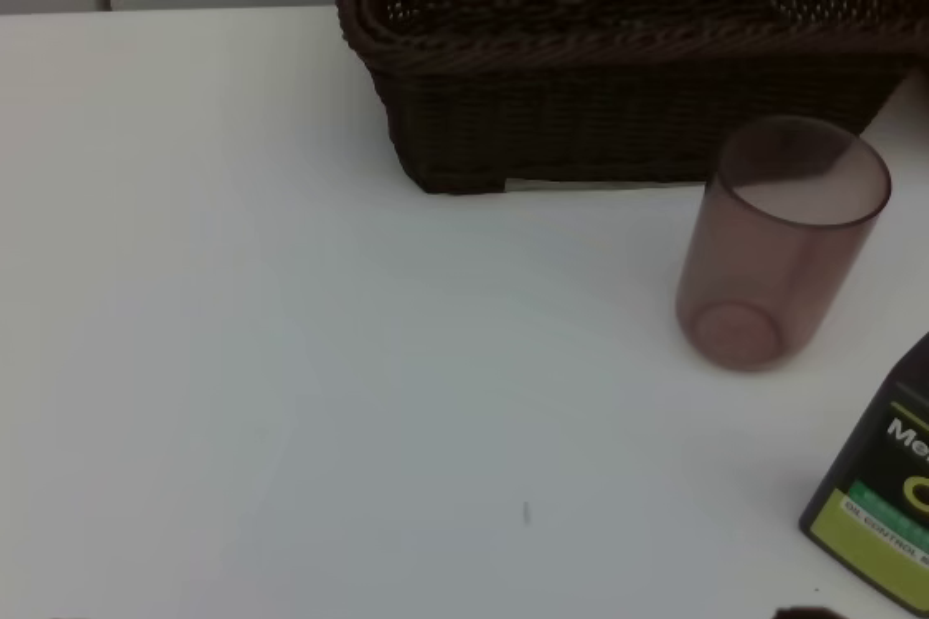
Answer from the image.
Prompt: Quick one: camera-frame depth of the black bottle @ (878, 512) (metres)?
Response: Somewhere near 0.38 metres.

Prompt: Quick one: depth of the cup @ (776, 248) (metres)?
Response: Somewhere near 0.41 metres.

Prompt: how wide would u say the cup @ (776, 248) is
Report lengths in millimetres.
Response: Somewhere near 67 millimetres.

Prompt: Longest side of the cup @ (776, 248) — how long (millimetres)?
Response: Maybe 115 millimetres.

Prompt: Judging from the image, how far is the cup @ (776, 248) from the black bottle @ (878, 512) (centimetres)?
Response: Estimated: 11 centimetres.

